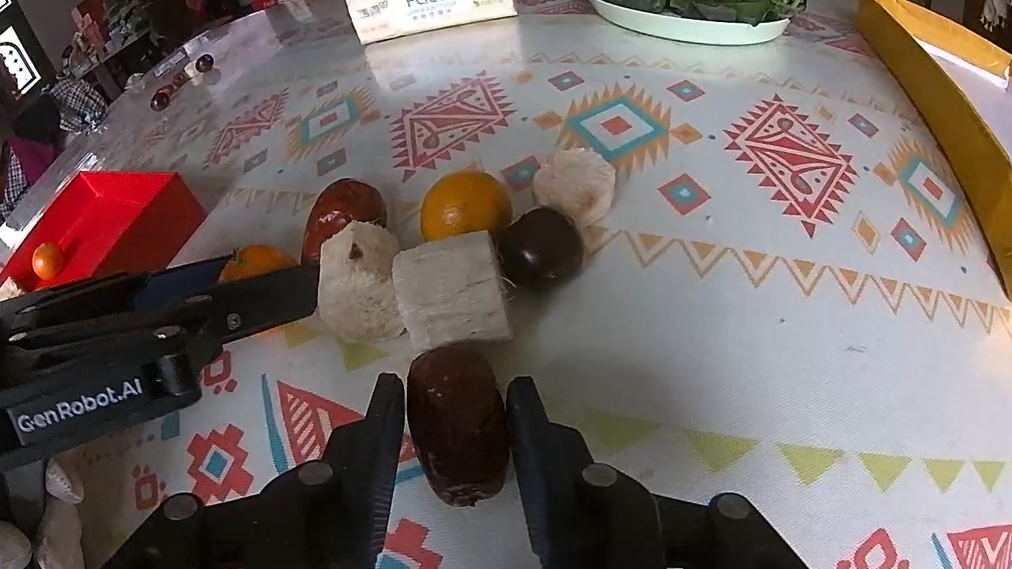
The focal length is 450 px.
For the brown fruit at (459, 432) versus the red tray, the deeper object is the red tray.
